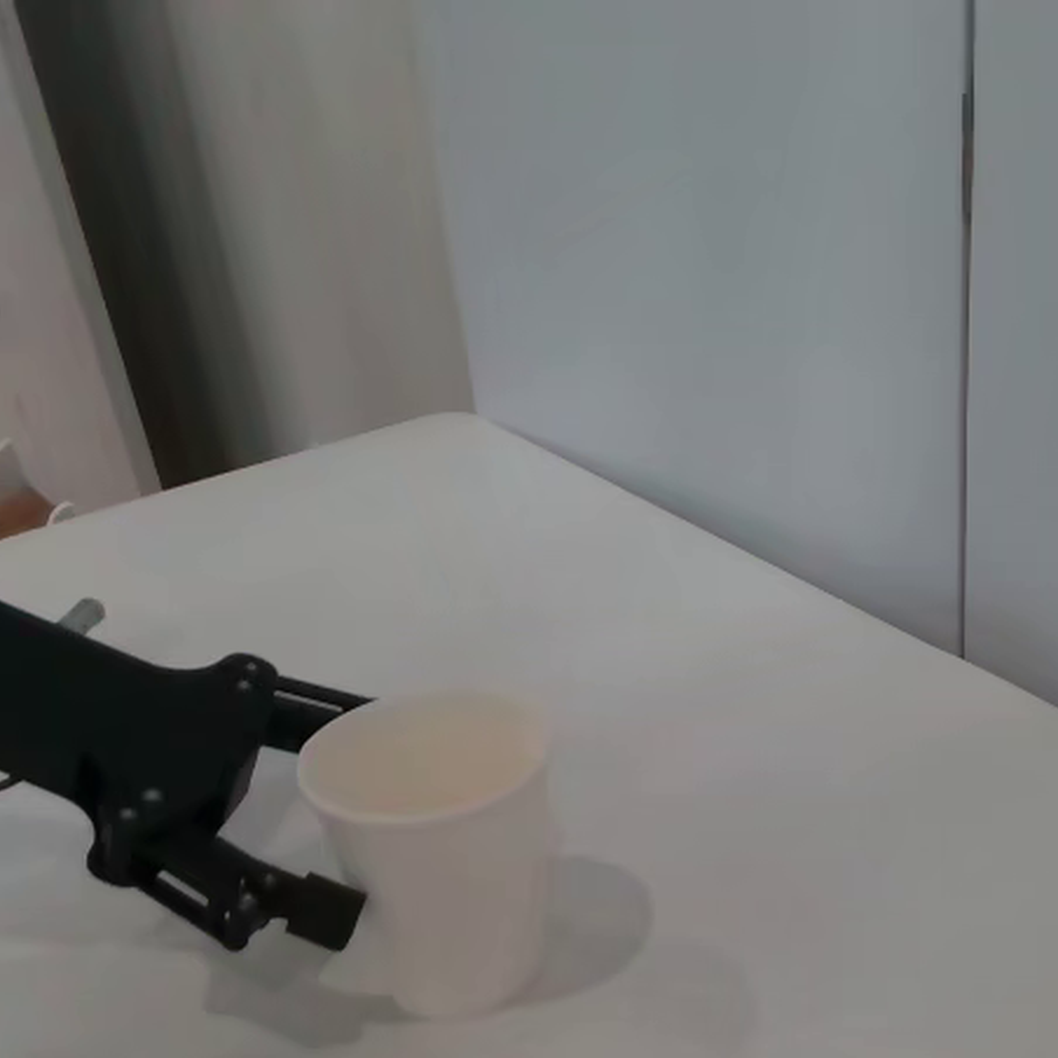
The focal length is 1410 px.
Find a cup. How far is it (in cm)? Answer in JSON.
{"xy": [424, 789], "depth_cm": 43.7}
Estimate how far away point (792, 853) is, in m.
0.489
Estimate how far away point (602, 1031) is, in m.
0.420
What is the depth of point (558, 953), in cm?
45.1
